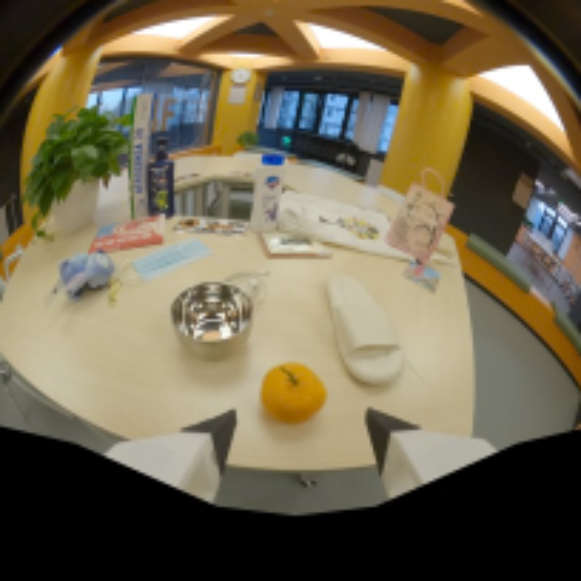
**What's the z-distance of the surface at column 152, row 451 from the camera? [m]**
Somewhere near 0.068 m.

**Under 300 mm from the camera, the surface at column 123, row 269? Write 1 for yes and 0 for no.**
0

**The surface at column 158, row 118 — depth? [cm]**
Roughly 305.7 cm from the viewpoint.

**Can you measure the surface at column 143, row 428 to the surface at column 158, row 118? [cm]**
Roughly 478.3 cm in a straight line.

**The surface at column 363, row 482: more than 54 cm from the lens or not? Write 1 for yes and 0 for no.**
1

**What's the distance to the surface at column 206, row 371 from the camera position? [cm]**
Roughly 30.4 cm.

